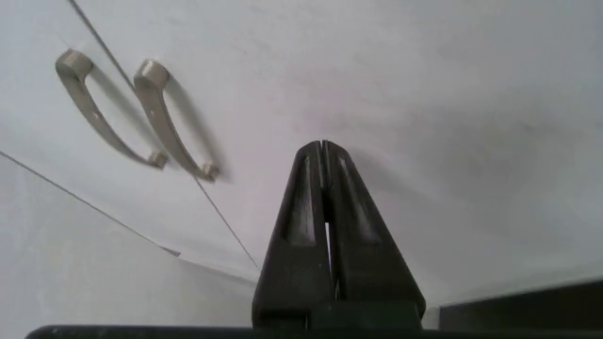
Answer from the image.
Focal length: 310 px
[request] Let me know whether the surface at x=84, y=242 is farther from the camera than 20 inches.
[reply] yes
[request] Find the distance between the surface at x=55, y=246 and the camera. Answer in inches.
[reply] 33.7
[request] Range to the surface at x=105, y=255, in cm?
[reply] 83.3
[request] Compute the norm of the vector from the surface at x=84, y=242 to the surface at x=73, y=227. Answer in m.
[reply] 0.068
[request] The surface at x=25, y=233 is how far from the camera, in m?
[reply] 0.882
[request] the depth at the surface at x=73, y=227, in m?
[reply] 0.882
